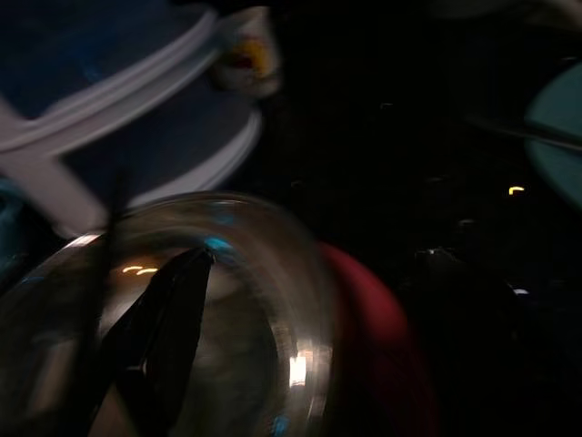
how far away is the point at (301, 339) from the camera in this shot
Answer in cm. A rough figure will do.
14 cm.
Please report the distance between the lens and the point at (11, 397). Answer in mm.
154 mm.
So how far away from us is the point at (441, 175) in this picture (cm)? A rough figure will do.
24 cm.
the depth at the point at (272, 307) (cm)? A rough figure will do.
16 cm.
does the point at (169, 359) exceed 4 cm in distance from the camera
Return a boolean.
True
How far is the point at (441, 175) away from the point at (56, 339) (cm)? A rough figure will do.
23 cm.
